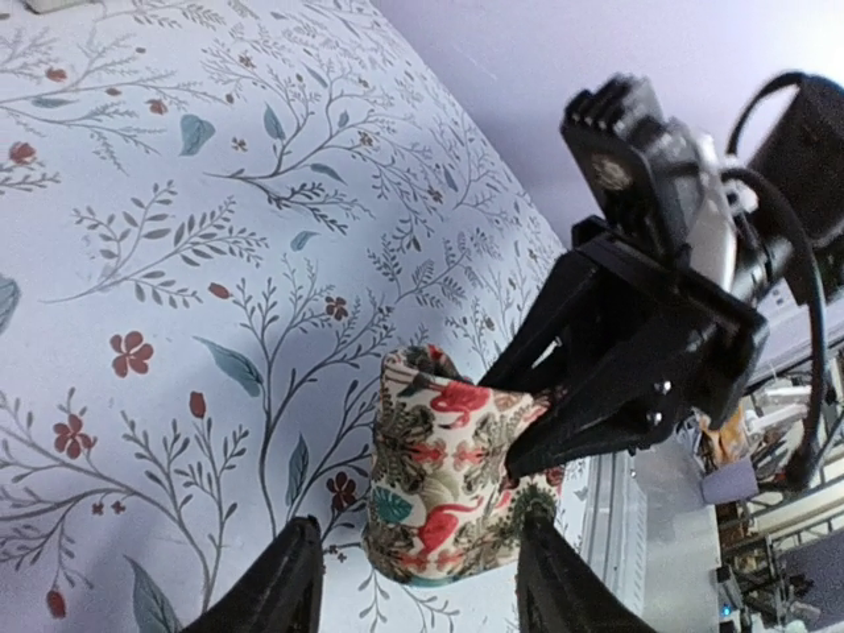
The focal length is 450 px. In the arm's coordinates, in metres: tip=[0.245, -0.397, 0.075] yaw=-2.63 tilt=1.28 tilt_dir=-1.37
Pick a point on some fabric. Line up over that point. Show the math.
Fabric: pixel (446, 513)
Spot straight below the gripper: (268, 557)
Offset right in the image ≈ 0.027 m
Offset up in the image ≈ 0.013 m
Image right, in the arm's axes = (cos(yaw), sin(yaw)) = (cos(-2.63), sin(-2.63)) = (-0.872, -0.490)
Image up, in the arm's axes = (-sin(yaw), cos(yaw)) = (0.490, -0.872)
Move = offset right × image right + offset up × image up = 0.027 × (-0.872, -0.490) + 0.013 × (0.490, -0.872) = (-0.017, -0.025) m
New position = tip + move = (0.245, -0.397) + (-0.017, -0.025) = (0.228, -0.422) m
Distance to move = √((-0.017)² + (-0.025)²) = 0.030 m
Lined up to begin with (within 0.02 m)? 0.030 ≥ 0.02, so no
